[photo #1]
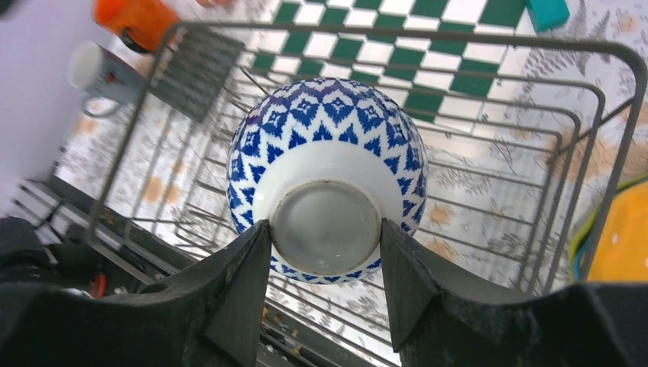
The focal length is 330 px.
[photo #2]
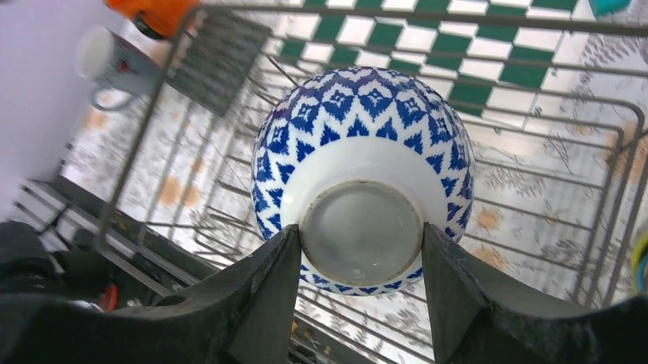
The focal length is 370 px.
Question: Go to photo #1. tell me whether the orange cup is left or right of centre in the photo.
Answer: left

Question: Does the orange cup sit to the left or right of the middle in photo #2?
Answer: left

